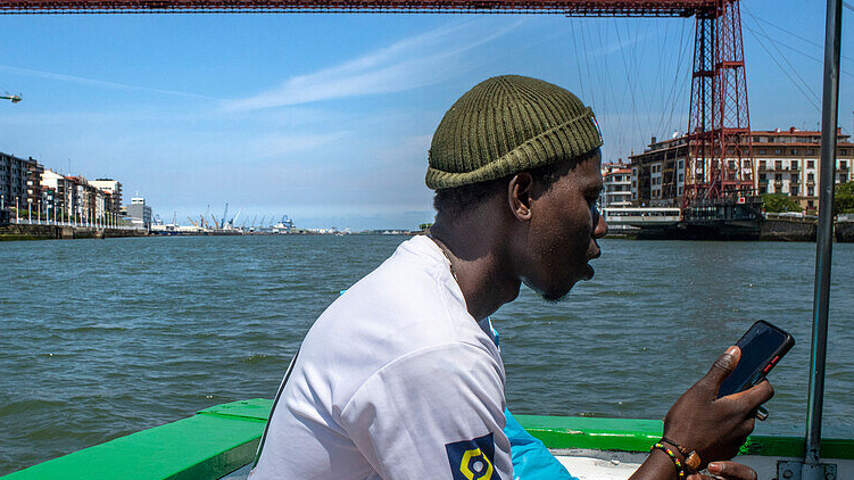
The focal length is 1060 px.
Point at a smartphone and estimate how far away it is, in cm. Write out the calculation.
Location: (755, 358)
Opposite edges: (721, 397), (777, 325)
Apparent span = √((777 − 721)² + (397 − 325)²) = 91 px
Physical span ≈ 13.5 cm
Distance from the camera = focal length × physical span ÷ apparent span = 1060 × 13.5 ÷ 91 = 157.3 cm
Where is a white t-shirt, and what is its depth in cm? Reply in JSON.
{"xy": [387, 433], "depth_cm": 131.4}
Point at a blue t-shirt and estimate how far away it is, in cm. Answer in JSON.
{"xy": [541, 472], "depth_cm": 180.6}
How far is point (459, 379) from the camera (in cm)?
129.4
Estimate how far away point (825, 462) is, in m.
2.559
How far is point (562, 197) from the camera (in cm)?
153.0
